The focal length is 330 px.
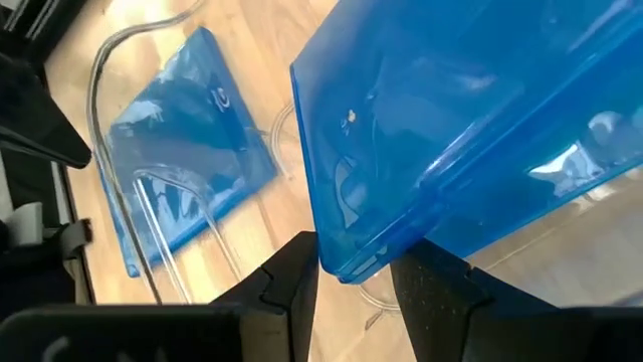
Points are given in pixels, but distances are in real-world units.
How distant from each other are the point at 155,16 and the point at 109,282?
254mm

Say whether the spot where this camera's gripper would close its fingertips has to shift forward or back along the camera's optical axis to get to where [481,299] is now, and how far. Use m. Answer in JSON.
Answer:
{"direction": "back", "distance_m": 0.048}

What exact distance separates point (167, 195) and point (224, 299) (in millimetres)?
229

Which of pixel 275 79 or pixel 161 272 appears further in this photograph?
pixel 161 272

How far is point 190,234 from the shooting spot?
9.89 inches

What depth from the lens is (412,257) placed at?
8.5 centimetres

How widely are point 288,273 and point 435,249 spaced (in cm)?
4.0

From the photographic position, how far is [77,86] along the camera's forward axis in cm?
36.2

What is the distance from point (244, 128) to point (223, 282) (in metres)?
0.113

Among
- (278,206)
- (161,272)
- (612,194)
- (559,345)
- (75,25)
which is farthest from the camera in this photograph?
(75,25)

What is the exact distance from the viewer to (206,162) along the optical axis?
244 millimetres

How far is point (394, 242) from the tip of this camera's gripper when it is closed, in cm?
2.4

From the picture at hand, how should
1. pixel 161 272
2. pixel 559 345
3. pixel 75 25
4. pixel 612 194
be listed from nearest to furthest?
pixel 559 345 → pixel 612 194 → pixel 161 272 → pixel 75 25

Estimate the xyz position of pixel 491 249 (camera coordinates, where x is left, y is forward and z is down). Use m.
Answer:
(-0.081, 0.157, 0.032)

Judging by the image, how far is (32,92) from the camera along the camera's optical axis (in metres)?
0.238

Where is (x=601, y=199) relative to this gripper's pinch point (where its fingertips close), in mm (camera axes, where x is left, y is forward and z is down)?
(-108, 29, -11)

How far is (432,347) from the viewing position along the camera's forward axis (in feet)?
0.248

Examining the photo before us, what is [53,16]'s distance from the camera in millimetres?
369

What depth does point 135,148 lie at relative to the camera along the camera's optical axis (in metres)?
0.287

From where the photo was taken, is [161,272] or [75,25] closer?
[161,272]

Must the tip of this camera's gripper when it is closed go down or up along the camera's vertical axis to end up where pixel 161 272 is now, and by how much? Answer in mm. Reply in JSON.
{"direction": "down", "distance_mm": 57}

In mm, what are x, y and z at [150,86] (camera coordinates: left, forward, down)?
(149, 281, -82)

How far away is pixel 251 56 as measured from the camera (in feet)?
0.782

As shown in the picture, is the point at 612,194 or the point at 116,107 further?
the point at 116,107

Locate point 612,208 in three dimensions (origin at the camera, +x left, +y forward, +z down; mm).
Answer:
(-121, 137, 11)

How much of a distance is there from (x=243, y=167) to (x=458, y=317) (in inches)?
7.41
